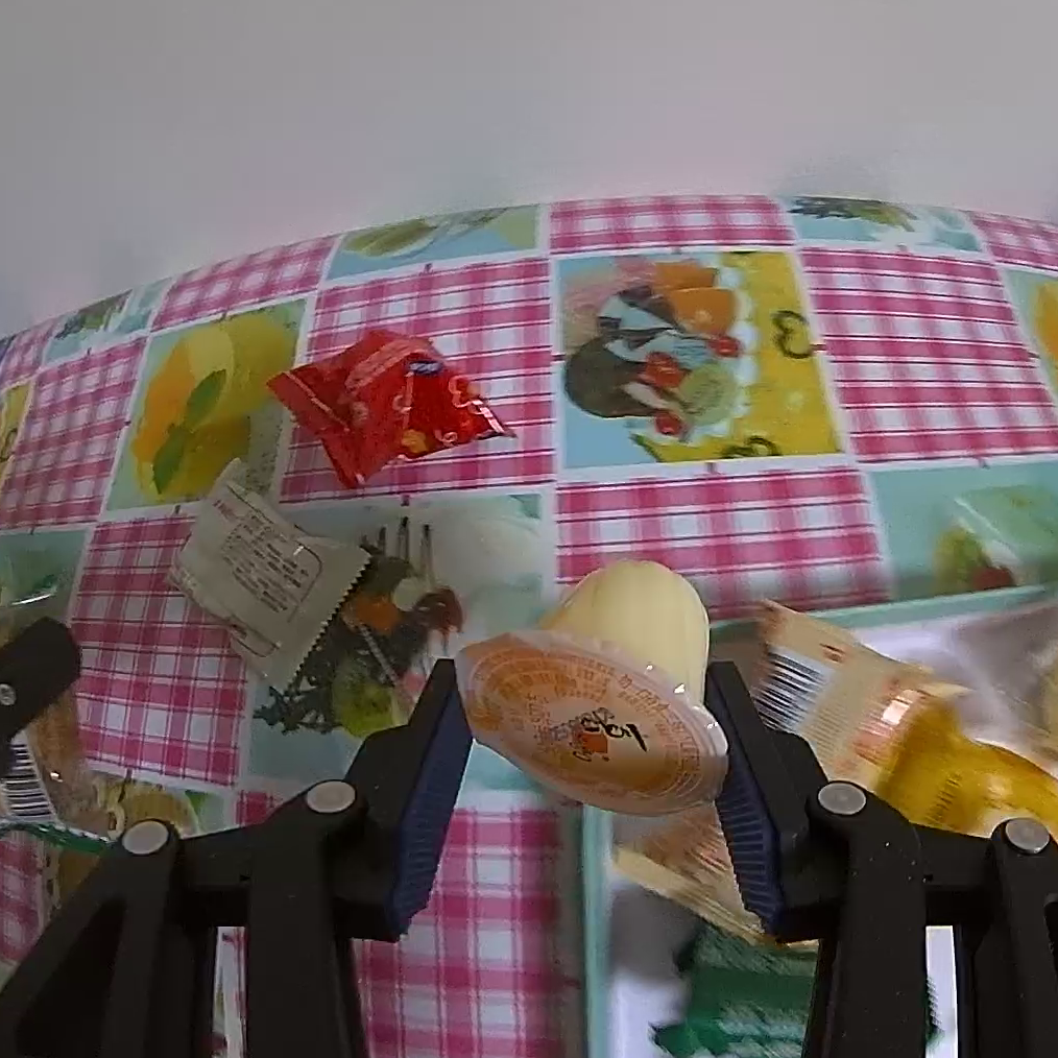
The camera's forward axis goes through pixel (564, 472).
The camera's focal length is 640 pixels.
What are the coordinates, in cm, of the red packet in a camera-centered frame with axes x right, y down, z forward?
(-6.9, -3.7, 22.3)

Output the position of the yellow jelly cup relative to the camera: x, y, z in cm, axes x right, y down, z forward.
(0.6, 2.7, 9.1)

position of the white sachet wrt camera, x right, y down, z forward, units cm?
(-12.4, 2.7, 22.7)

